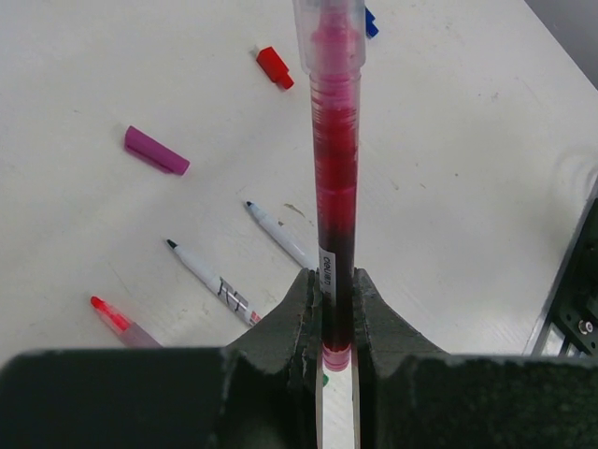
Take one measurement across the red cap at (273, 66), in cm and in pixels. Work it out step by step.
True size ≈ 3.5 cm
Opposite edges: (261, 50), (289, 87)
Size in the image = √((289 − 261)² + (87 − 50)²) = 46 px
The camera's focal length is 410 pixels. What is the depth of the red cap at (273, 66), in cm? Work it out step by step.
Depth = focal length × true size ÷ size in the image = 410 × 3.5 ÷ 46 = 31.2 cm
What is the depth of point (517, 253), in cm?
39.8
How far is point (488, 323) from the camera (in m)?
0.354
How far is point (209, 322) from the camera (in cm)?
25.0
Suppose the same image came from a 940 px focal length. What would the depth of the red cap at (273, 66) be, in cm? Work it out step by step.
Depth = focal length × true size ÷ size in the image = 940 × 3.5 ÷ 46 = 71.5 cm
